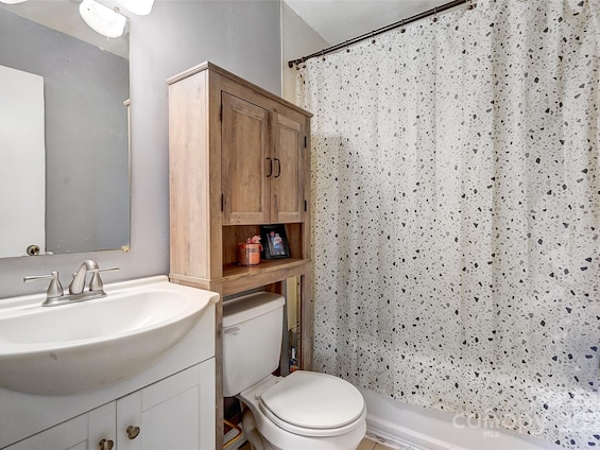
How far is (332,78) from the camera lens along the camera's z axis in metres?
1.78

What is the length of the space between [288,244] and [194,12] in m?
1.27

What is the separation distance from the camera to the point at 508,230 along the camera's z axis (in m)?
1.33

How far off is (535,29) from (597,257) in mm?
1003

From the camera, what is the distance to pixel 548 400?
127 centimetres

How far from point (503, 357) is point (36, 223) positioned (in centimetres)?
193

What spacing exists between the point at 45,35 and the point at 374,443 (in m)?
2.33

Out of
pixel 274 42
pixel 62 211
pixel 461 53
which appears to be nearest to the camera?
pixel 62 211

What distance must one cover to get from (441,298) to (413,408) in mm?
649

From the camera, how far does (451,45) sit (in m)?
1.43

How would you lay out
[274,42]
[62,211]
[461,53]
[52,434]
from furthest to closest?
[274,42] → [461,53] → [62,211] → [52,434]

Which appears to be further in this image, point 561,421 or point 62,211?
point 561,421

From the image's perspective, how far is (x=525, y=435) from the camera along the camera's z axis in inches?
52.9

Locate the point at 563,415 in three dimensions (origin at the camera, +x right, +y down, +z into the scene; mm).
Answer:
(1116, 809, 1239)

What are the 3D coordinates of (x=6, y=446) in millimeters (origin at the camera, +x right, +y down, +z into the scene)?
(-613, 463, 612)

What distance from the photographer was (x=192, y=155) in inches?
44.9

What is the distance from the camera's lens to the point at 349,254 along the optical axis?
1.74 meters

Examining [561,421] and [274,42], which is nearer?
[561,421]

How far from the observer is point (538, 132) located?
50.2 inches

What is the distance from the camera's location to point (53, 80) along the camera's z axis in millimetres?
973

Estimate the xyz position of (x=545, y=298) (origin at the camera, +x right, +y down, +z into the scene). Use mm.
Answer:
(1066, 321, 1270)

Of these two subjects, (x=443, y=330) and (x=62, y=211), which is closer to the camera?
(x=62, y=211)

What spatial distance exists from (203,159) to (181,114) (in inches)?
9.8
